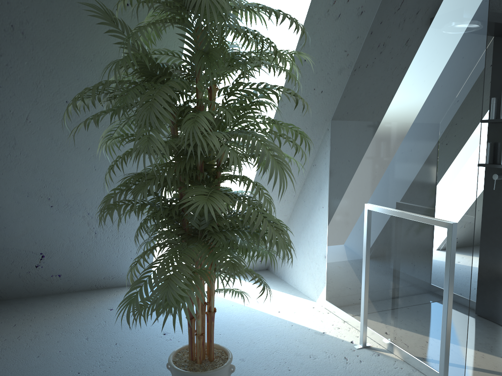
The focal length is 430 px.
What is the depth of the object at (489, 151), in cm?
291.8
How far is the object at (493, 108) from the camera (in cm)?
286.8
